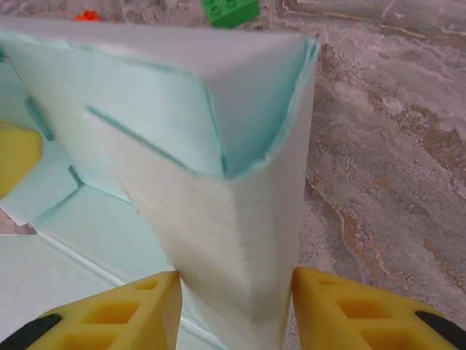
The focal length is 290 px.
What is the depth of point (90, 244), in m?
0.15
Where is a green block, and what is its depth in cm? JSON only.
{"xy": [226, 14], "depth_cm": 26.0}
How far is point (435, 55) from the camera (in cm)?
22.9
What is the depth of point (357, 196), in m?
0.21
